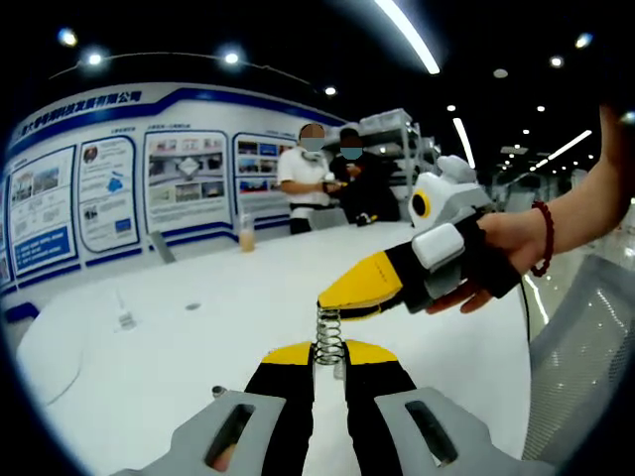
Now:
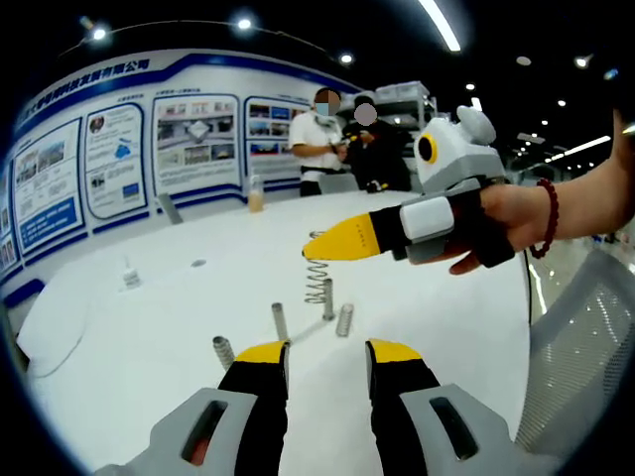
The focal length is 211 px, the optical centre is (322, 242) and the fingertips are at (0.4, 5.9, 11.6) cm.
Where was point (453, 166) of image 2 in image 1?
[446, 206]
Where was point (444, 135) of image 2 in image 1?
[433, 187]
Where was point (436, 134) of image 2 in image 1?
[426, 190]
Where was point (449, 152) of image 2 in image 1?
[440, 199]
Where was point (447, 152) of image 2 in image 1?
[438, 200]
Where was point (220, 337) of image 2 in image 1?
[219, 387]
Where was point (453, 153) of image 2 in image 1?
[443, 197]
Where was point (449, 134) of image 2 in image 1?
[437, 184]
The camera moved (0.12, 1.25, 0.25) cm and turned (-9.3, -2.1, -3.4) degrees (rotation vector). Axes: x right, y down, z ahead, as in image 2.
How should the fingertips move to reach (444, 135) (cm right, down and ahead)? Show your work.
Match in image 1: (433, 187)
Lens distortion: too large to triangulate
Estimated depth ≈ 12.9 cm
Right of the camera ≈ 9.6 cm
Down from the camera ≈ -8.4 cm
Offset = (right, down, depth) - fingertips = (9.6, -8.4, 12.9) - (0.4, 5.9, 11.6) = (9.2, -14.3, 1.3) cm
Between the fingers? no
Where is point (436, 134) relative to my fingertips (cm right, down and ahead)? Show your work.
Match in image 1: (426, 190)
Lens distortion: too large to triangulate
Estimated depth ≈ 13.7 cm
Right of the camera ≈ 9.2 cm
Down from the camera ≈ -8.9 cm
Offset = (right, down, depth) - fingertips = (9.2, -8.9, 13.7) - (0.4, 5.9, 11.6) = (8.8, -14.8, 2.1) cm
Between the fingers? no
